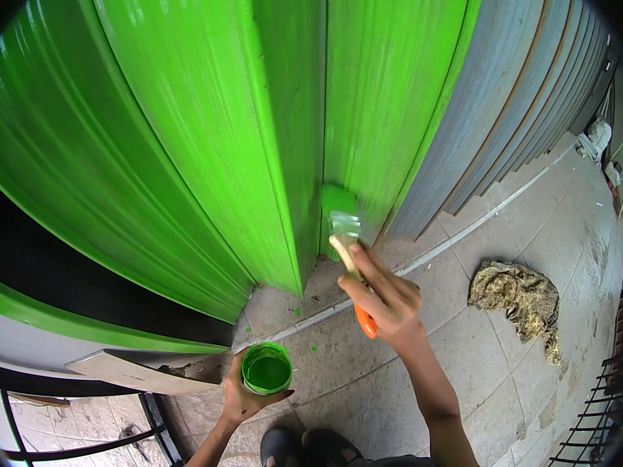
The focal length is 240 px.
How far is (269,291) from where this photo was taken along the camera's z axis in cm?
54.9

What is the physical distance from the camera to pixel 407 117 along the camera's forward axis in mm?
195

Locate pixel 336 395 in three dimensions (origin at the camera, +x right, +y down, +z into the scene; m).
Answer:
(0.061, 0.375, 0.464)

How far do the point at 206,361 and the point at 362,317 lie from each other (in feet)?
1.558

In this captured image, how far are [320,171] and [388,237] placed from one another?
14.51 inches

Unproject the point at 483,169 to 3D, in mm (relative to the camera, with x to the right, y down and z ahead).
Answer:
(394, -151, 430)

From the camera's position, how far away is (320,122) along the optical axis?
0.782 feet

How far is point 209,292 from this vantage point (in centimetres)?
33.8

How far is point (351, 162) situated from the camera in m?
0.280

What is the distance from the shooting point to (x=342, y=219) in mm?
293

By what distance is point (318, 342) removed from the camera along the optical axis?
52.6 centimetres

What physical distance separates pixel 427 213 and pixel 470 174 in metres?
0.151

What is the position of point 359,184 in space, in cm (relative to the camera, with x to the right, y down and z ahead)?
(6.3, -6.5, 30.7)

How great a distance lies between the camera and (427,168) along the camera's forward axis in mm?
366

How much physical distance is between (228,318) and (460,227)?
0.673 m

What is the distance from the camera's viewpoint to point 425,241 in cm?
61.7
